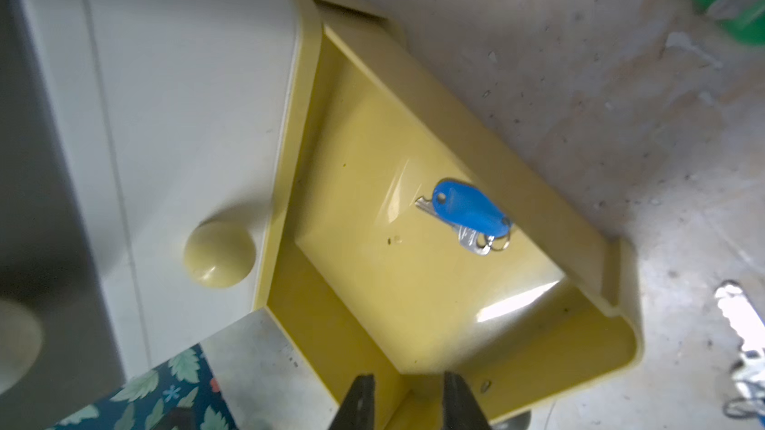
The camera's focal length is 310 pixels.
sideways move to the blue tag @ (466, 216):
Right by 4cm.
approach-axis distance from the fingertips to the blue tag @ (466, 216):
9cm.
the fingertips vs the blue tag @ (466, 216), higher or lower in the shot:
Lower.
